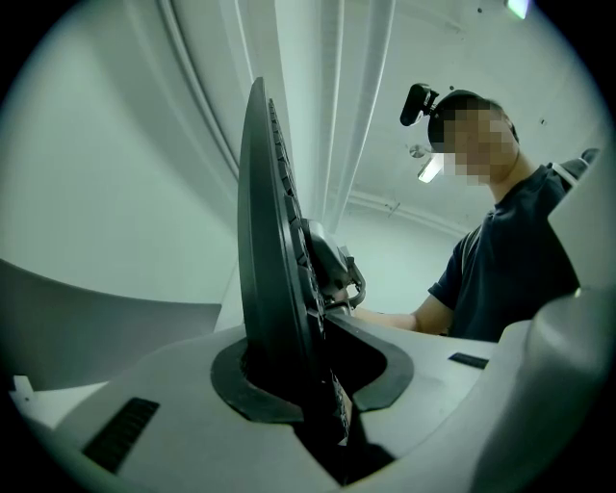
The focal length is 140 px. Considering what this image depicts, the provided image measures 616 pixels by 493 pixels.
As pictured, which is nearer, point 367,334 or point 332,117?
point 367,334

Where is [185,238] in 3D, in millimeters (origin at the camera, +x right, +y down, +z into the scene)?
(-586, -35, 580)

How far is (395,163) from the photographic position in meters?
1.685

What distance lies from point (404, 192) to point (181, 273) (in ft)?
9.403

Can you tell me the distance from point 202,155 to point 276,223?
793 millimetres

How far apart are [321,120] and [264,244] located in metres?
0.912

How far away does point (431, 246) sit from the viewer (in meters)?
2.054

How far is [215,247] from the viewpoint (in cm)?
83.0

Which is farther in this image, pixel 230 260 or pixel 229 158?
pixel 230 260

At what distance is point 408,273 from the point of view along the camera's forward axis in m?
1.907

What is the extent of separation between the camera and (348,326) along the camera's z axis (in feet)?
0.269

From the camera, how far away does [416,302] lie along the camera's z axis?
5.733 ft

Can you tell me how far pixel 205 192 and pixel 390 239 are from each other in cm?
238.2

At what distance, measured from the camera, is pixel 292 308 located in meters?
0.067

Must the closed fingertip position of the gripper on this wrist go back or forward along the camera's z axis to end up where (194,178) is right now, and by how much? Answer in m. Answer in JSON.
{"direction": "forward", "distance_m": 0.438}

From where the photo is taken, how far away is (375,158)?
5.654 feet

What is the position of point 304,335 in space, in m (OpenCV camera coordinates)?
(-0.001, 0.045, 0.066)

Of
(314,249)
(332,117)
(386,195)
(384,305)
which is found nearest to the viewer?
(314,249)

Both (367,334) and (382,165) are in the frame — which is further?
(382,165)

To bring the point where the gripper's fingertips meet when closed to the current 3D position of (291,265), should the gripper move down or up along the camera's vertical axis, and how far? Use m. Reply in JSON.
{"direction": "up", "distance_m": 0.043}

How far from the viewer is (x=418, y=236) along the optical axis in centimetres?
213.7

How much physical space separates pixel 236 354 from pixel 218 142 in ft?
3.018

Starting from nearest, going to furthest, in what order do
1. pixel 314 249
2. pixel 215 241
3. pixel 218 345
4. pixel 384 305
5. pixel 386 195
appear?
pixel 218 345
pixel 314 249
pixel 215 241
pixel 384 305
pixel 386 195

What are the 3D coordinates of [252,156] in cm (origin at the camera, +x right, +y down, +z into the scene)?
(-4.2, -6.8, 9.8)

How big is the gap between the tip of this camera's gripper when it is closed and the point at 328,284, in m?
0.061

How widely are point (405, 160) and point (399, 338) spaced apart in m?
2.320

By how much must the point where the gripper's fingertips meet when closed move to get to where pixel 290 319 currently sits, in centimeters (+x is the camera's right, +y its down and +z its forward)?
(-1.6, -1.8, -4.4)
